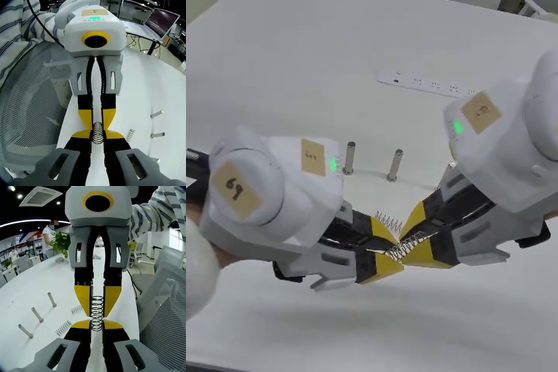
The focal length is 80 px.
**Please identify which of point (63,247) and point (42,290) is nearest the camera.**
point (42,290)

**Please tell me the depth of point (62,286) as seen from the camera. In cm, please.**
38.8

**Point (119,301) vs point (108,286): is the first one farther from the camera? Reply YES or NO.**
YES.

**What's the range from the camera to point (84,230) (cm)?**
9.6

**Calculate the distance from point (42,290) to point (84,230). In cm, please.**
39.2

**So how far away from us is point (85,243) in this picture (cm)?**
9.9

